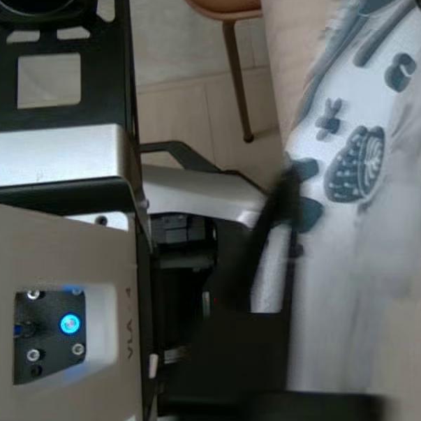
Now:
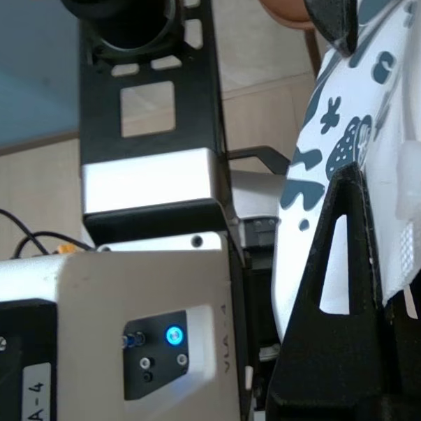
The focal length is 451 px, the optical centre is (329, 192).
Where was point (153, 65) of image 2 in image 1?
[59, 35]
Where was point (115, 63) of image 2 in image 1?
[12, 29]
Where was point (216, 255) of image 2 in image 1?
[122, 234]
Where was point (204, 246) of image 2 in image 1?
[109, 225]
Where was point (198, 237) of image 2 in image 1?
[102, 216]
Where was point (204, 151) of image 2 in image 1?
[112, 127]
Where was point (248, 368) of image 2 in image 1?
[154, 356]
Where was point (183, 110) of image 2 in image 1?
[91, 85]
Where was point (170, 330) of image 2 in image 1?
[65, 318]
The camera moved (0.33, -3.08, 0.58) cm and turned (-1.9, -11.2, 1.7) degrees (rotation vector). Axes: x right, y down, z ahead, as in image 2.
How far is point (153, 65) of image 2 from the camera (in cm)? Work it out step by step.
Match in image 1: (59, 35)
Lens distortion: small
With the camera's turn undone = (59, 35) rotated by (1.9, 11.2, -1.7) degrees = (161, 39)
Parallax in y = 39 - 65 = -26 px
Pixels from centre = 39 - 192 = -153 px
Depth = (focal length * move down - pixels from centre * move ahead) / parallax = (451 * (-3.08) - (-153) * 0.58) / (-26) = (-1389.08 - (-88.74)) / (-26) = -1300.34 / (-26) = 50.0 cm
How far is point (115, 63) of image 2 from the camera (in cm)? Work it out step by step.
Match in image 1: (12, 29)
Lens distortion: too large to triangulate
Depth by eye: about 49.3 cm
